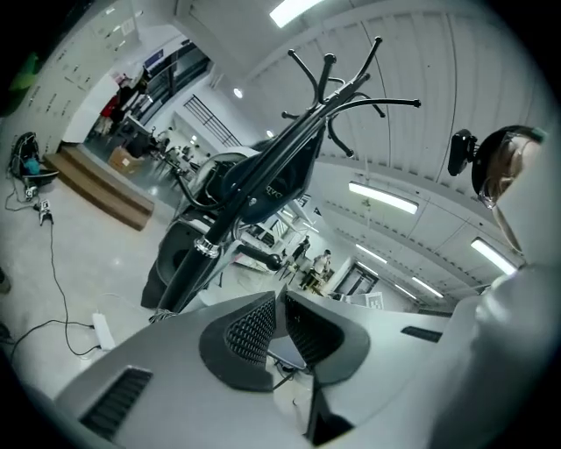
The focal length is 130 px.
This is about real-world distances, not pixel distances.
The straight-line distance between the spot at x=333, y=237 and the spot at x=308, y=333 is 14 feet.
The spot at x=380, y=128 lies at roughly 4 feet from the camera.
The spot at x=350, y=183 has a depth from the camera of 7 feet.
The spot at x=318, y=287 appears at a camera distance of 13 feet.
